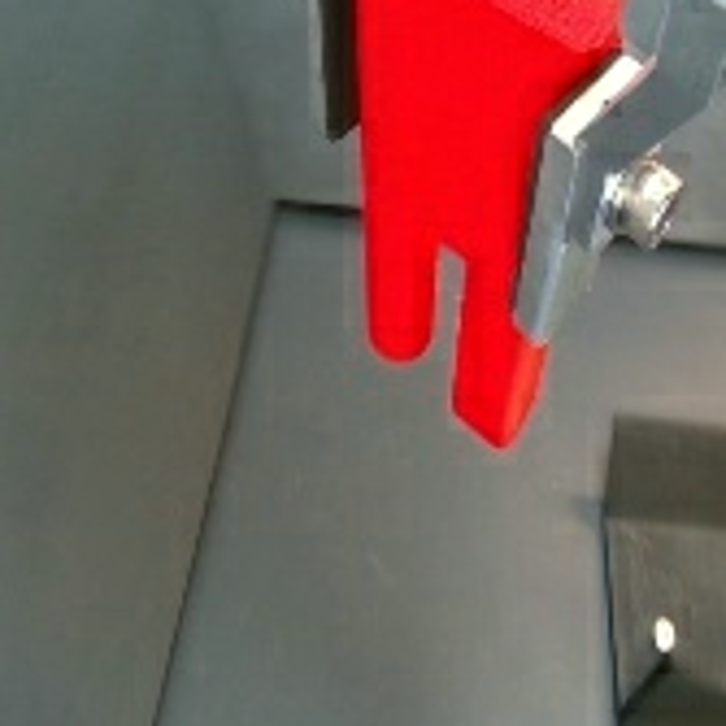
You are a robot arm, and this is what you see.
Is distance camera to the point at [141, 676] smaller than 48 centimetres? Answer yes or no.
yes
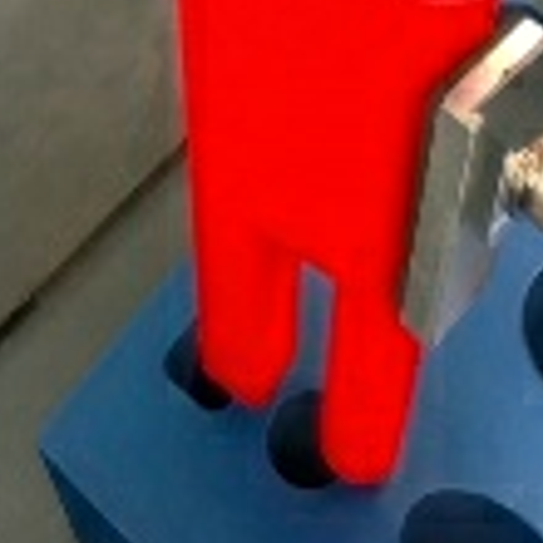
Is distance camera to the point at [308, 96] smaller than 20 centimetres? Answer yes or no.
yes
